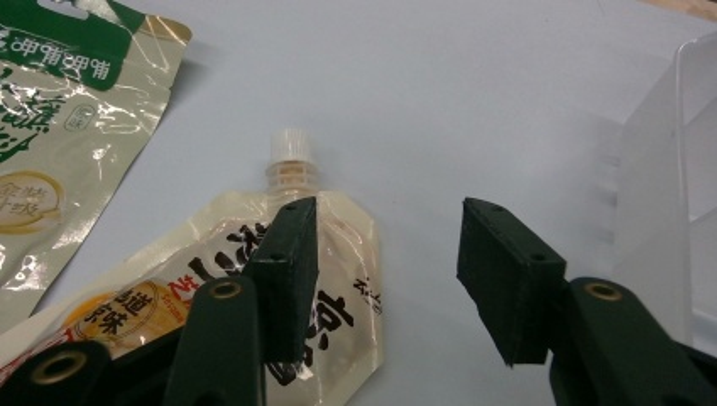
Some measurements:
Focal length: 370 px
What's the distance to the white cap from the camera position? Report lengths in centimeters. Just the number.
Answer: 18
Planning a pinch grasp on the white cap: how wide is it? Report lengths in centimeters. Just the number.
Answer: 2
